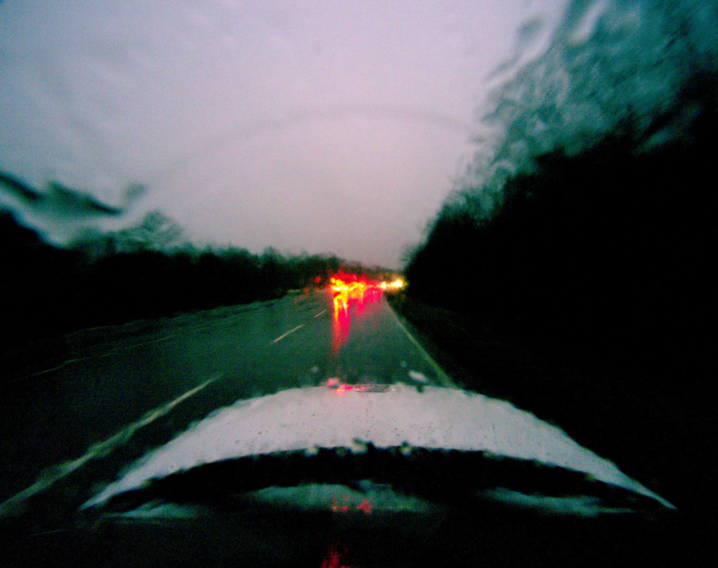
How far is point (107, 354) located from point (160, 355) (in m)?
1.36

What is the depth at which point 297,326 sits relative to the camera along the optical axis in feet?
32.4

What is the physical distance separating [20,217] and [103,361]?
15.9m

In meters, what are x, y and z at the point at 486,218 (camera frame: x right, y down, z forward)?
(6.45, -3.29, 14.13)

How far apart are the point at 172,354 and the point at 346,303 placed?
29.2 m

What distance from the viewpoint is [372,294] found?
4734 cm

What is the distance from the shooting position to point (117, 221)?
26.5 metres

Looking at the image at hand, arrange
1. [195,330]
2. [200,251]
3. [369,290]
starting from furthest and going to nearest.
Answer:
[369,290] → [200,251] → [195,330]

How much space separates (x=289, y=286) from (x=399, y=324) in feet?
89.4

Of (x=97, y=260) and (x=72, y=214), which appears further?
(x=97, y=260)

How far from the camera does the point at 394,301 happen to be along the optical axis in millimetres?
24367

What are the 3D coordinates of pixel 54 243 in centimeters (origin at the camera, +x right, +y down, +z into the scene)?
(-2038, -250, 1769)

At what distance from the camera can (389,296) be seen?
3477 centimetres

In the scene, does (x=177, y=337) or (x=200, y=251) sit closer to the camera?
(x=177, y=337)

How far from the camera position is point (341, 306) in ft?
116

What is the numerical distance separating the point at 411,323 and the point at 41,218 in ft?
76.7

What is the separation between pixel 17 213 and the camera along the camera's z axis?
1421 centimetres

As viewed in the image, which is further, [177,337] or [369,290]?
[369,290]

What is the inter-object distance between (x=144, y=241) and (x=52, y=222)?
11668 millimetres

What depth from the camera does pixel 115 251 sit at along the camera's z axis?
24.2m

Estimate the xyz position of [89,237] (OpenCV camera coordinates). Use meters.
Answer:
(-19.54, -3.13, 19.12)

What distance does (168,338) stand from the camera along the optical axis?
8.10 meters

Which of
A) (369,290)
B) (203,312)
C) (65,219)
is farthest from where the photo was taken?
(369,290)
